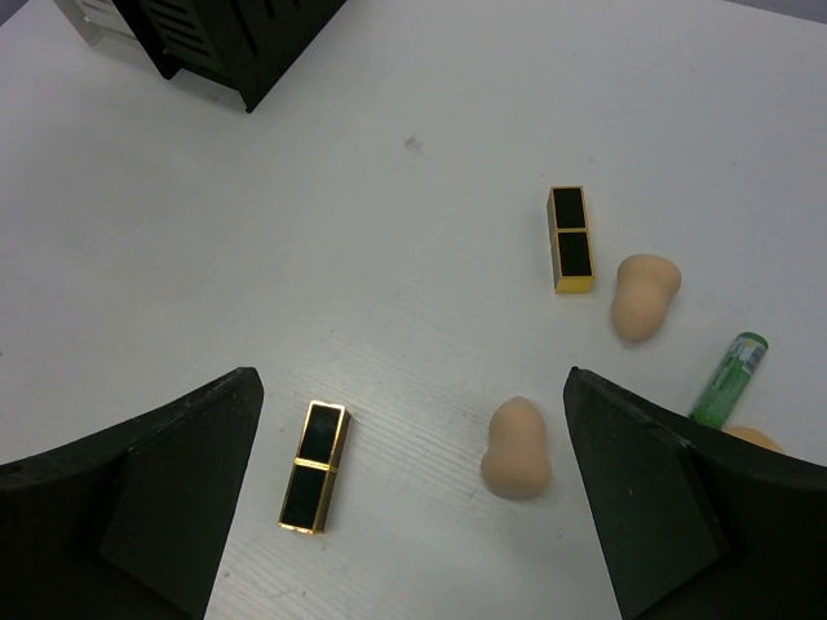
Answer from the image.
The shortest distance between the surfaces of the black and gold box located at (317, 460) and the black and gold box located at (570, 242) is 157 millimeters.
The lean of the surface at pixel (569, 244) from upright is 89 degrees.
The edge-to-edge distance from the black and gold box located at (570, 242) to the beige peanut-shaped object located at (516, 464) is 82 millimeters.
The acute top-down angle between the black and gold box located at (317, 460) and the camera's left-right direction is 78 degrees.
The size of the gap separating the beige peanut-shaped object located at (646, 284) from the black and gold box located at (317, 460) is 174 millimeters.
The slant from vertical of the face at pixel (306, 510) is 89 degrees.
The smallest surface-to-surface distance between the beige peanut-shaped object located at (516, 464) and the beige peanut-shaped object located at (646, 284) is 75 millimeters.
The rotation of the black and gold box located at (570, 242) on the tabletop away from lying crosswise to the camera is 89 degrees.
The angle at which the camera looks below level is 66 degrees.
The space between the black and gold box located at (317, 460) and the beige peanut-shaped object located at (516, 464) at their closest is 82 millimeters.
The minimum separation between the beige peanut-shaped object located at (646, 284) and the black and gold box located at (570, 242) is 14 millimeters.
